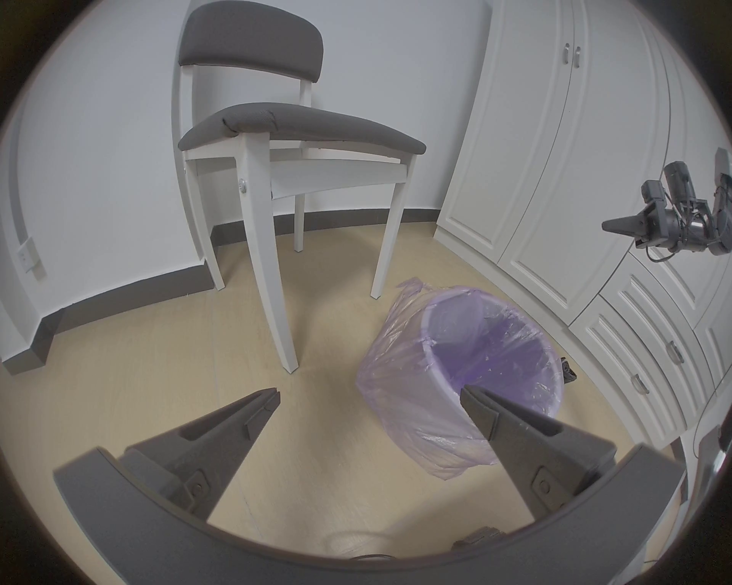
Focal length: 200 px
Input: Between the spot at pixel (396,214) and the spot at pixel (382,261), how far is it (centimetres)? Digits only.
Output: 13.6
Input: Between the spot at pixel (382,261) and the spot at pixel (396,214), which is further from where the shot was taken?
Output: spot at pixel (382,261)
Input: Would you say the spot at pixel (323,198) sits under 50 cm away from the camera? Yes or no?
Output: no
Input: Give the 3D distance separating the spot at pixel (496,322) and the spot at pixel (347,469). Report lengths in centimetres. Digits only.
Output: 36.5
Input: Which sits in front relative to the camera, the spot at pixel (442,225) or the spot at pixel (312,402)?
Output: spot at pixel (312,402)
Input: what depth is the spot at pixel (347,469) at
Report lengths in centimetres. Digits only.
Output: 27.5
